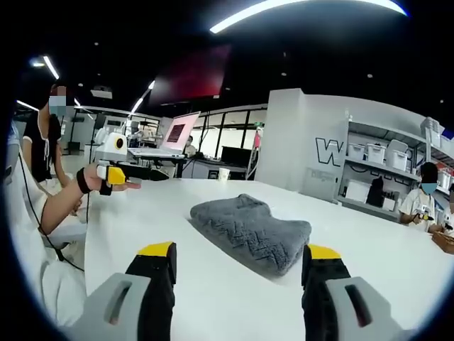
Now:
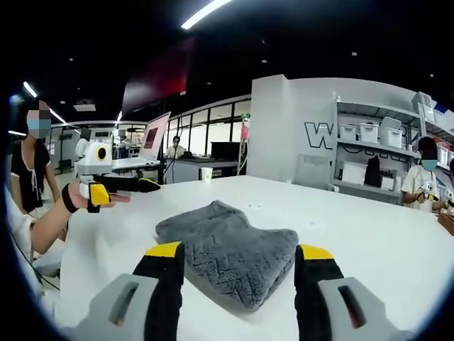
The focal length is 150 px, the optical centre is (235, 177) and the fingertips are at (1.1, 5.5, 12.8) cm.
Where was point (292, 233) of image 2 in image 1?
[308, 223]
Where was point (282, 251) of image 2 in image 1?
[302, 232]
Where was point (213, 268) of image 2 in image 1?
[254, 238]
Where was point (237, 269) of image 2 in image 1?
[273, 239]
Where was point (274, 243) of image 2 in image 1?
[294, 227]
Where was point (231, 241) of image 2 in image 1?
[262, 223]
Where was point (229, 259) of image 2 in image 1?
[265, 233]
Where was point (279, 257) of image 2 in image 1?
[300, 235]
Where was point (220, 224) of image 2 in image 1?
[250, 211]
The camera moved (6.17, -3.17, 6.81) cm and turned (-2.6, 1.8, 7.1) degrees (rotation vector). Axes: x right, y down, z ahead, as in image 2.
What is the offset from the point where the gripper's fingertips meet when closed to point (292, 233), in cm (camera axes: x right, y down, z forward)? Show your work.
In image 1: (308, 223)
Lens distortion: noticeable, but triangulation still works here
With the camera's turn undone = (308, 223) rotated by (2.6, -1.8, -7.1) degrees = (306, 206)
Parallax in y = 206 - 233 = -27 px
Pixels from centre = 206 - 177 = 29 px
Depth = (focal length * move down - pixels from centre * move ahead) / parallax = (150 * (-3.17) - 29 * 6.81) / (-27) = (-475.5 - 197.49) / (-27) = -672.99 / (-27) = 24.9 cm
Right of the camera ~ 10.5 cm
Down from the camera ~ 10.4 cm
Offset = (right, down, depth) - fingertips = (10.5, 10.4, 24.9) - (1.1, 5.5, 12.8) = (9.4, 4.9, 12.1) cm
Between the fingers? no
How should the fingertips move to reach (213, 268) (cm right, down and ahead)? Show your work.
In image 1: (254, 238)
Lens distortion: too large to triangulate
Depth by eye ~ 16.6 cm
Right of the camera ~ -2.8 cm
Down from the camera ~ 11.6 cm
Offset = (right, down, depth) - fingertips = (-2.8, 11.6, 16.6) - (1.1, 5.5, 12.8) = (-3.9, 6.1, 3.8) cm
Between the fingers? no
